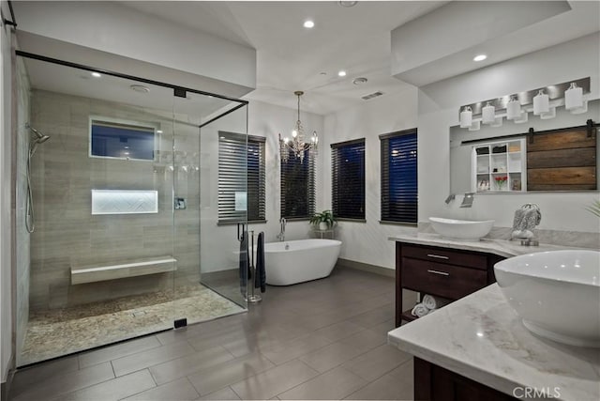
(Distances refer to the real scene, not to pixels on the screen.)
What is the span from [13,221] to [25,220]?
0.78 meters

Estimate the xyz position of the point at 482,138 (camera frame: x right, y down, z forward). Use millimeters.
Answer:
(1818, -617, 3166)

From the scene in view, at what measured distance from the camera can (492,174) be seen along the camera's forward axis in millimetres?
3121

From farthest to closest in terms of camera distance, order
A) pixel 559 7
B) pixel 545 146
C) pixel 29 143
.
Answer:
pixel 29 143 → pixel 545 146 → pixel 559 7

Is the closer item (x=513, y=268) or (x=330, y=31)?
(x=513, y=268)

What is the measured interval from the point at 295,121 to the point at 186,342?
4234 millimetres

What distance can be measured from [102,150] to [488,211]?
4.63 m

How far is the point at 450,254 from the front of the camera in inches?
109

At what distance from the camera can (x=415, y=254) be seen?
9.93 feet

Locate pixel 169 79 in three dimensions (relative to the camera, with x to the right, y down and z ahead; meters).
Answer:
(-1.41, -1.31, 3.43)

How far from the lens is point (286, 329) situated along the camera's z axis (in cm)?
320

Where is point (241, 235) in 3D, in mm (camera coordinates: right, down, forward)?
(-748, 443, 4055)

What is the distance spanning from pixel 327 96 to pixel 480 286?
3741 millimetres

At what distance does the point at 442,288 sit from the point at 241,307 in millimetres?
2278

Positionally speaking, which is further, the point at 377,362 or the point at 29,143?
the point at 29,143

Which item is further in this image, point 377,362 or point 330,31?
point 330,31

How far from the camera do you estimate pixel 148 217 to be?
4504 mm

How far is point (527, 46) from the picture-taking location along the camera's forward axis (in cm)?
273

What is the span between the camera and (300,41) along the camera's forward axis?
11.3 feet

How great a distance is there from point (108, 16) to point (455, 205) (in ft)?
12.4

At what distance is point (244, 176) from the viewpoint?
4.12 metres

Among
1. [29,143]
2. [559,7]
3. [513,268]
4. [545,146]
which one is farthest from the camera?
[29,143]

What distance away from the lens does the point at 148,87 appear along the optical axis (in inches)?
138
